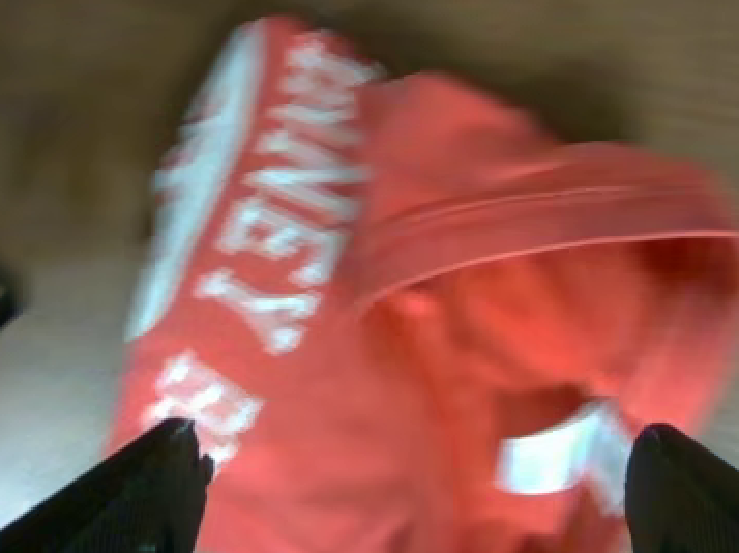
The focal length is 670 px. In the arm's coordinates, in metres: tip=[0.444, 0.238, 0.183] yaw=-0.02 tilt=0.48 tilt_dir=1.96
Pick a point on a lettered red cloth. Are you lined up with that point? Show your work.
Lettered red cloth: pixel (446, 295)
Going straight down, the gripper lands at: (498, 315)
Gap right in the picture ≈ -0.017 m
Gap up in the picture ≈ 0.007 m
Picture right, in the arm's axes = (cos(yaw), sin(yaw)) = (cos(-0.02), sin(-0.02)) = (1.000, -0.020)
Picture up, in the arm's axes = (-sin(yaw), cos(yaw)) = (0.020, 1.000)
Move = gap right × picture right + gap up × picture up = -0.017 × (1.000, -0.020) + 0.007 × (0.020, 1.000) = (-0.017, 0.007) m
Goal = tip + move = (0.444, 0.238) + (-0.017, 0.007) = (0.427, 0.245) m
Length of the move = √((-0.017)² + 0.007²) = 0.018 m
Lined up (within 0.02 m)? 0.018 < 0.02, so yes
